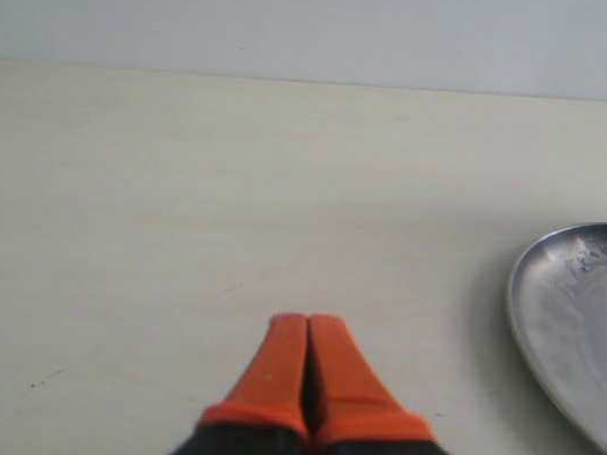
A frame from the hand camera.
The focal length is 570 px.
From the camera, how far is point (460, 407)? 12.5 in
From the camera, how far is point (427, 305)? 14.8 in
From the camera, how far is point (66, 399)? 11.8 in
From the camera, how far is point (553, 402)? 12.7 in
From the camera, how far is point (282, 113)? 23.0 in
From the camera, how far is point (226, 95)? 23.9 in
